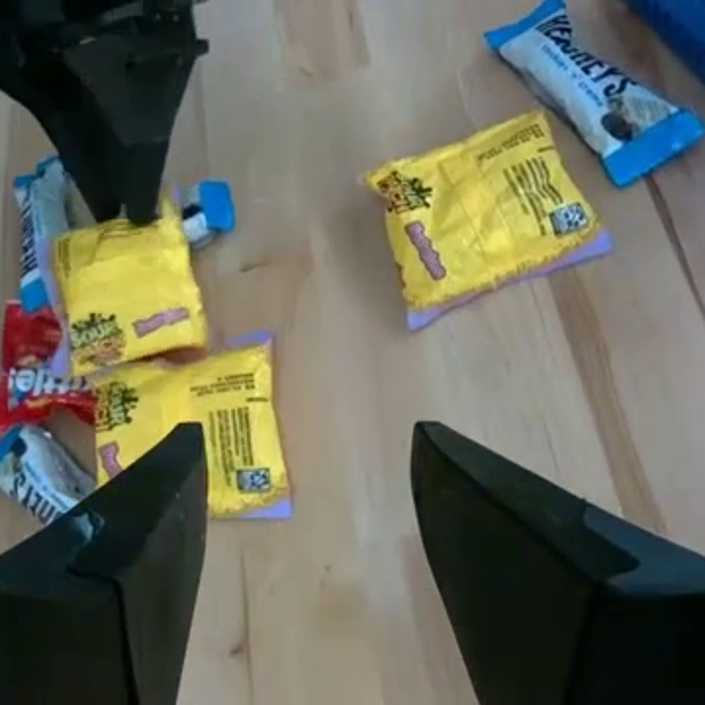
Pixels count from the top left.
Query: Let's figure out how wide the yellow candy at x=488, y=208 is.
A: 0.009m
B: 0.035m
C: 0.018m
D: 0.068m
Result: D
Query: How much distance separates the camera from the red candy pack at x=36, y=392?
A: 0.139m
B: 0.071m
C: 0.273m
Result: C
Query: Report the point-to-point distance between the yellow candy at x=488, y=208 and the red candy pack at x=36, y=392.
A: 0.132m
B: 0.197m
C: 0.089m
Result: B
